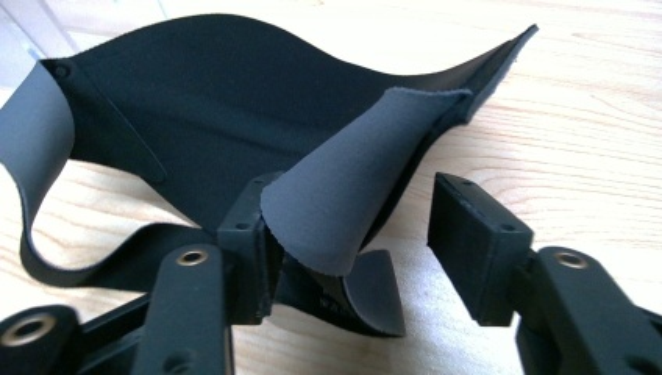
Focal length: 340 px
Is the spot at (169, 325) less than 10 cm from the camera? Write 1 for yes and 0 for no.
Answer:
1
Please tell me whether the spot at (122, 200) or the spot at (259, 242) is farther from the camera.
Answer:
spot at (122, 200)
Need the farther of the spot at (222, 257) and the spot at (50, 300) from the camera.
Answer:
spot at (50, 300)
How far does the camera sit from the spot at (122, 107)? (Unit: cm) Digits only.
Answer:
14.3
Tell me the distance from the viewpoint to the spot at (483, 178). (Unit: cm) Digits only.
Answer:
16.2
Distance from the spot at (222, 257) to the spot at (483, 178)? (Unit: cm) Digits only.
Answer:
13.4
